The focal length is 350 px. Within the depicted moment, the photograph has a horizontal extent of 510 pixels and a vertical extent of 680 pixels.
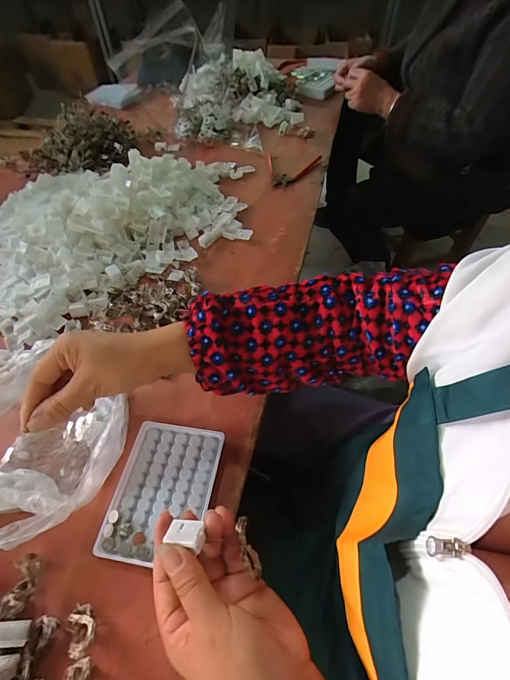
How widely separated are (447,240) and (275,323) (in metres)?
1.168

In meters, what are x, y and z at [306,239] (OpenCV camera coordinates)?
(0.089, -0.172, 0.601)

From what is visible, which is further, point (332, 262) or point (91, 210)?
point (332, 262)

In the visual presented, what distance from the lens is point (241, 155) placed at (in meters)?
0.792

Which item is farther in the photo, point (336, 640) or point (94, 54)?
point (94, 54)

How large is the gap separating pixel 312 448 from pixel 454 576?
246mm

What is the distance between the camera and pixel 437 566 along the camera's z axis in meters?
0.217

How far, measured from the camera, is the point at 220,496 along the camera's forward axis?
351 millimetres

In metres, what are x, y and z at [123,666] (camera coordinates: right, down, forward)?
(-0.104, 0.258, 0.278)

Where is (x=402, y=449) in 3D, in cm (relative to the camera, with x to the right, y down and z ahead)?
(11.7, 8.7, 27.9)

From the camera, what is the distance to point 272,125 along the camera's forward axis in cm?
88.3

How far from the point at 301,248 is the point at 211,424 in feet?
1.092

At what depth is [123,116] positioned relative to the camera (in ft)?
3.137

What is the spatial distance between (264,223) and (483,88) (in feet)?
1.822

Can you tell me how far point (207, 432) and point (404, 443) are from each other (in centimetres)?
19.9

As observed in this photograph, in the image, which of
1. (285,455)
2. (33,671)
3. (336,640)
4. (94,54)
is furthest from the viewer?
(94,54)

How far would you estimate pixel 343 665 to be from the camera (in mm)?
327

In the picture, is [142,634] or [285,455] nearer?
[142,634]

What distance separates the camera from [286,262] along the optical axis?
1.850 feet

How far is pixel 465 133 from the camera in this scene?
74.7 cm

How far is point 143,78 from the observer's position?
3.351 ft

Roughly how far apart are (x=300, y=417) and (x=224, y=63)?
3.056 feet

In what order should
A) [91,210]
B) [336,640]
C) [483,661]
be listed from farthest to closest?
[91,210] → [336,640] → [483,661]
